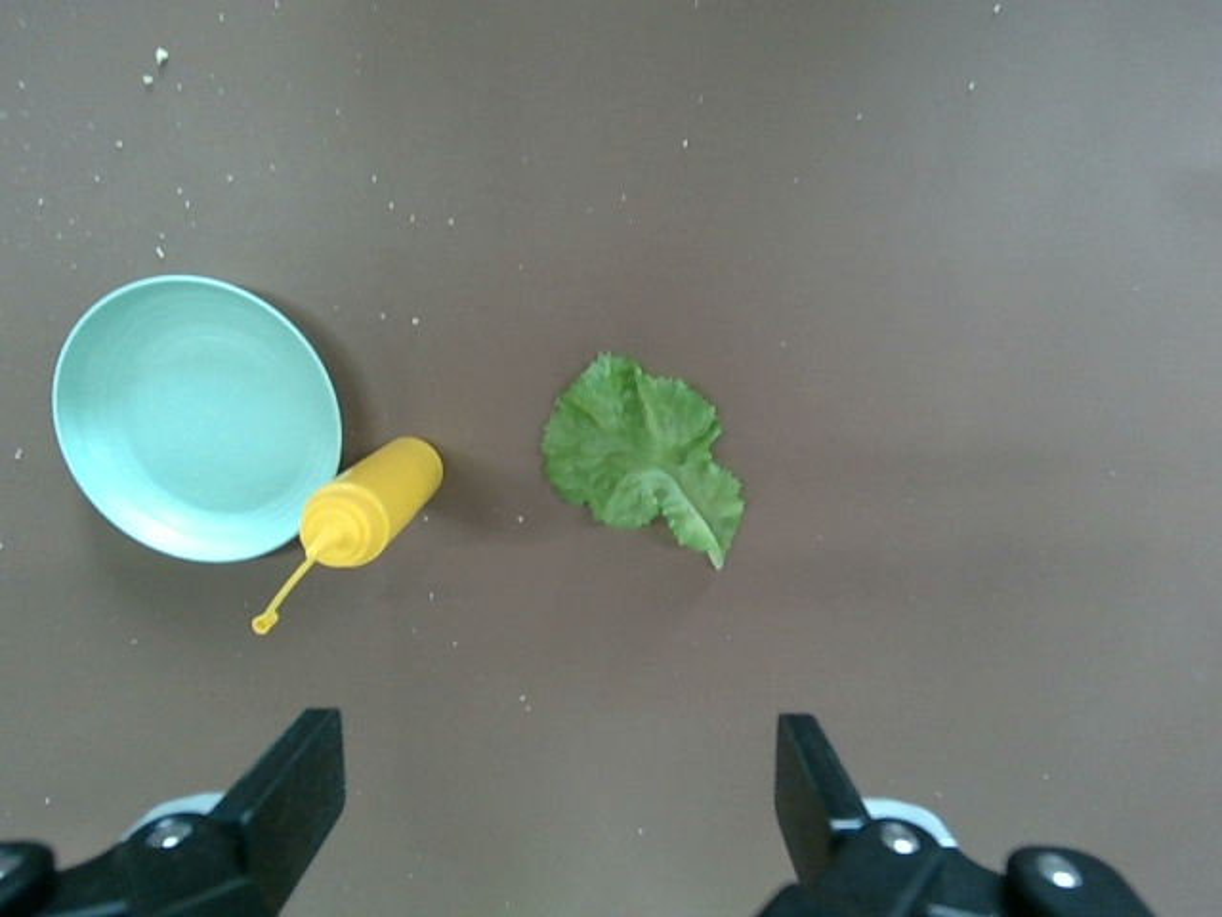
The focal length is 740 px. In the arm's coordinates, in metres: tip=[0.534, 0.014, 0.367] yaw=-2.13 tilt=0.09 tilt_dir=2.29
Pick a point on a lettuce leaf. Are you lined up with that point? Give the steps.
Lettuce leaf: at (631, 434)
Where the gripper would land: (608, 444)
Offset right in the image ≈ 0.016 m
Offset up in the image ≈ 0.006 m
Image right, in the arm's axes = (cos(yaw), sin(yaw)) = (cos(-2.13), sin(-2.13)) = (-0.531, -0.848)
Image up, in the arm's axes = (-sin(yaw), cos(yaw)) = (0.848, -0.531)
Move = offset right * image right + offset up * image up = 0.016 * (-0.531, -0.848) + 0.006 * (0.848, -0.531) = (-0.003, -0.017) m
New position = tip + move = (0.534, 0.014) + (-0.003, -0.017) = (0.531, -0.003) m
Distance to move = sqrt((-0.003)^2 + (-0.017)^2) = 0.017 m
Lined up (within 0.02 m)? 0.017 < 0.02, so yes
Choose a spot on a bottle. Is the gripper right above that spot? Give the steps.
Bottle: at (354, 516)
Where the gripper would land: (608, 444)
Offset right in the image ≈ -0.129 m
Offset up in the image ≈ -0.012 m
Image right, in the arm's axes = (cos(yaw), sin(yaw)) = (cos(-2.13), sin(-2.13)) = (-0.531, -0.848)
Image up, in the arm's axes = (-sin(yaw), cos(yaw)) = (0.848, -0.531)
Move = offset right * image right + offset up * image up = -0.129 * (-0.531, -0.848) + (-0.012) * (0.848, -0.531) = (0.058, 0.116) m
New position = tip + move = (0.534, 0.014) + (0.058, 0.116) = (0.592, 0.130) m
Distance to move = sqrt(0.058^2 + 0.116^2) = 0.130 m
Lined up (within 0.02 m)? 0.130 >= 0.02, so no
